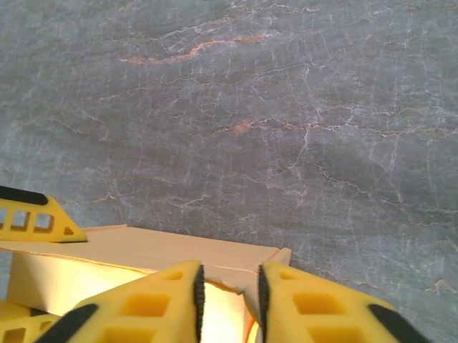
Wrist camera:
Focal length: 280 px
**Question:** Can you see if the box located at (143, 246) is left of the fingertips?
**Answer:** Yes.

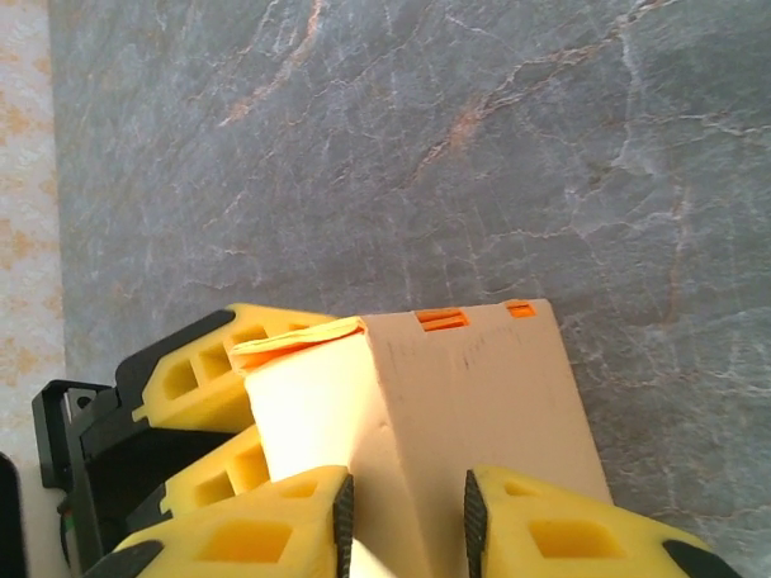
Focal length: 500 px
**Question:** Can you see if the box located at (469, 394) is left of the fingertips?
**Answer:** No.

